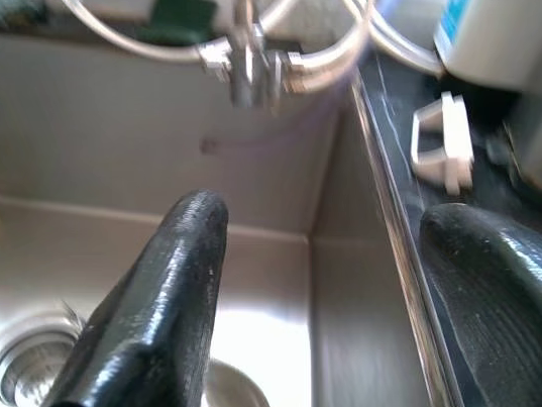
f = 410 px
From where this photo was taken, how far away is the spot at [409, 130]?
About 30.2 cm.
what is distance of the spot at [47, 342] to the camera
About 39.9 cm.
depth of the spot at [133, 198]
About 51.1 cm.
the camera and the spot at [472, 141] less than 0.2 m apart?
No.
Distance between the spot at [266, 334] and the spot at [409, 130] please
About 25.2 cm.
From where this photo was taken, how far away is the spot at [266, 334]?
About 42.5 cm.
